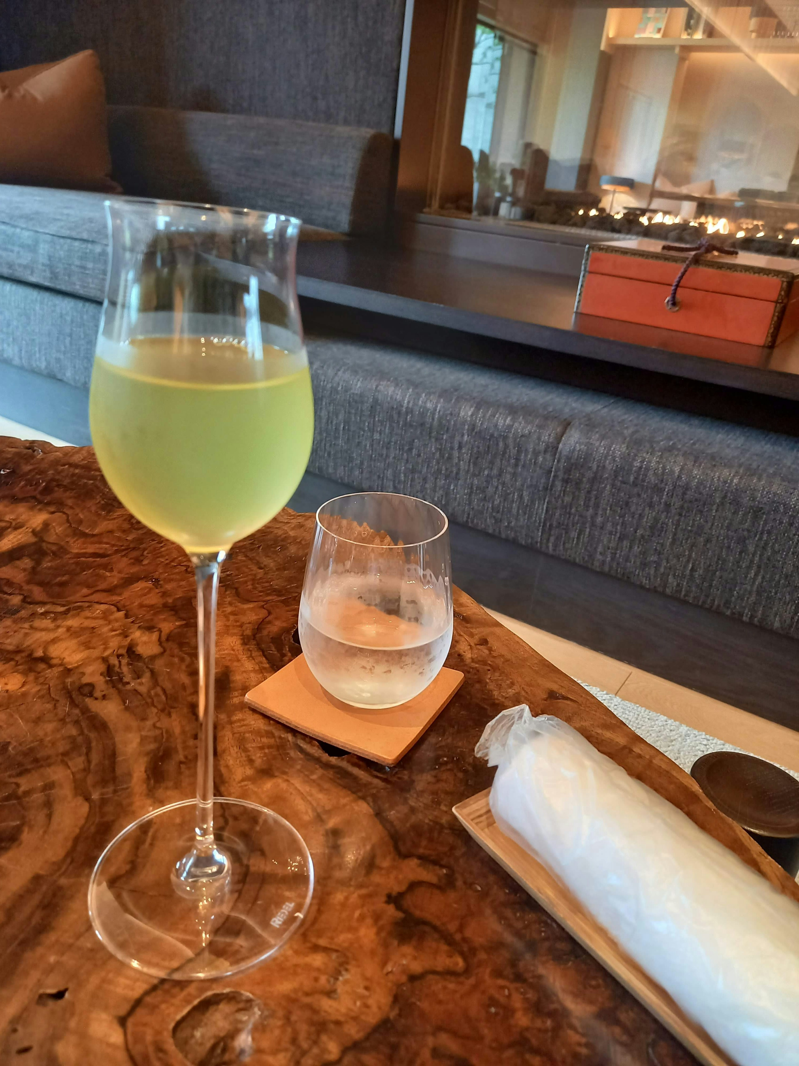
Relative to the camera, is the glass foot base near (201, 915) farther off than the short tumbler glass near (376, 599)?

Nope

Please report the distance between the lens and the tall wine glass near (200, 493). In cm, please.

I'd estimate 36.7cm.

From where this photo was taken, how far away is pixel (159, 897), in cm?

About 40.4cm.

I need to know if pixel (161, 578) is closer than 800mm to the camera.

Yep

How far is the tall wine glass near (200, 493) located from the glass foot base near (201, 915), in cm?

My estimate is 14.8cm.

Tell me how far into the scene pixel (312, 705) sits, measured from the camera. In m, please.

Roughly 0.481m.

